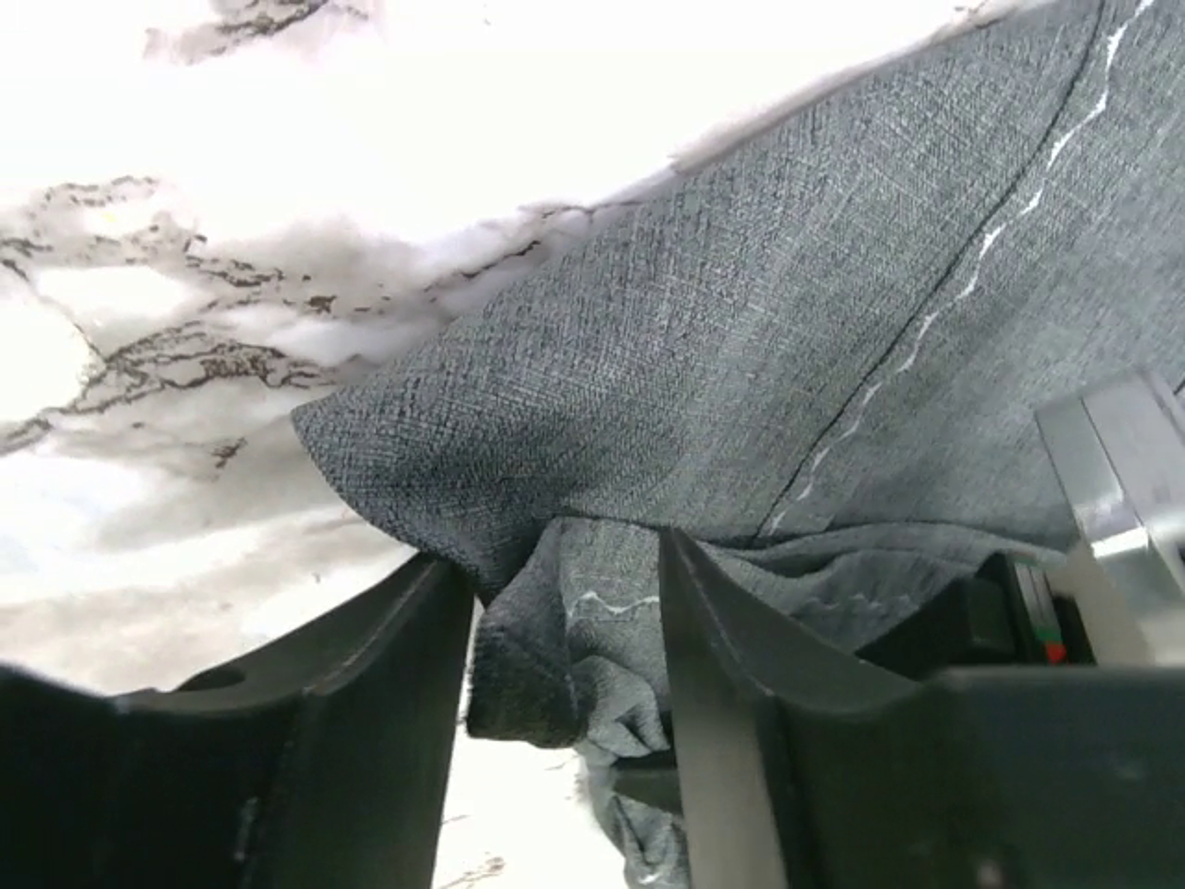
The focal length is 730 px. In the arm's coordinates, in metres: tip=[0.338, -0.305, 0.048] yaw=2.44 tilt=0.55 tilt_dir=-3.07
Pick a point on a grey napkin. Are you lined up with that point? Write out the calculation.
Grey napkin: pixel (797, 365)
Spot straight below the gripper: (530, 491)
Gap right in the picture: about 0.074 m
Gap up in the picture: about 0.018 m
Picture right, in the arm's axes = (cos(yaw), sin(yaw)) = (cos(2.44), sin(2.44)) = (-0.764, 0.645)
Picture up, in the arm's axes = (-sin(yaw), cos(yaw)) = (-0.645, -0.764)
Move = gap right * picture right + gap up * picture up = 0.074 * (-0.764, 0.645) + 0.018 * (-0.645, -0.764) = (-0.068, 0.034) m
Goal = tip + move = (0.338, -0.305) + (-0.068, 0.034) = (0.270, -0.271) m
Distance to move = sqrt((-0.068)^2 + 0.034^2) = 0.076 m
Lined up (within 0.02 m)? 0.076 >= 0.02, so no
